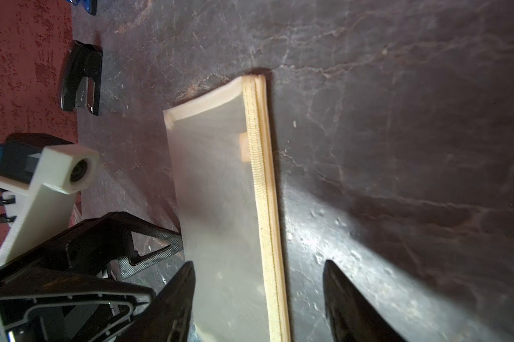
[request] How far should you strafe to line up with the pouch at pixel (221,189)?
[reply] Left 3.0 cm.
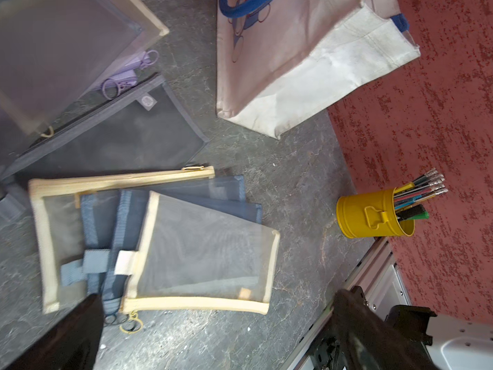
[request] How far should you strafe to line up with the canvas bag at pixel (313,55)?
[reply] Right 11.3 cm.
